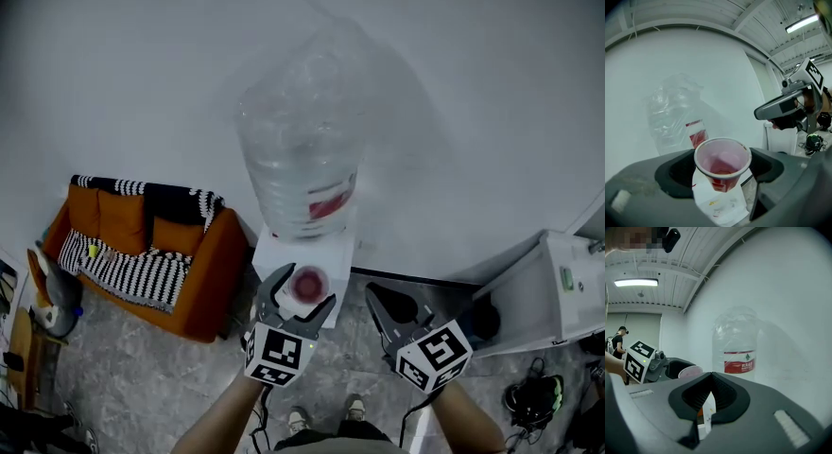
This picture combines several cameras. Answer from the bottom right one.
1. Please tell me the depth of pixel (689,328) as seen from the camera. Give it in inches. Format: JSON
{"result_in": 89.0}
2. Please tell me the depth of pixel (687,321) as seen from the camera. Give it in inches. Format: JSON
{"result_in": 97.6}
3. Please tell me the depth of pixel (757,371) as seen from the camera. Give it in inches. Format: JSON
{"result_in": 20.1}
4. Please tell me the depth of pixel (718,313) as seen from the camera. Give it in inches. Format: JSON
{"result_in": 38.8}
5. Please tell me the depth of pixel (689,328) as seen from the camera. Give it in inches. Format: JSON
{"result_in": 84.7}
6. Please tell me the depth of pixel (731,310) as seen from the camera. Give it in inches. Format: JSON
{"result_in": 14.1}
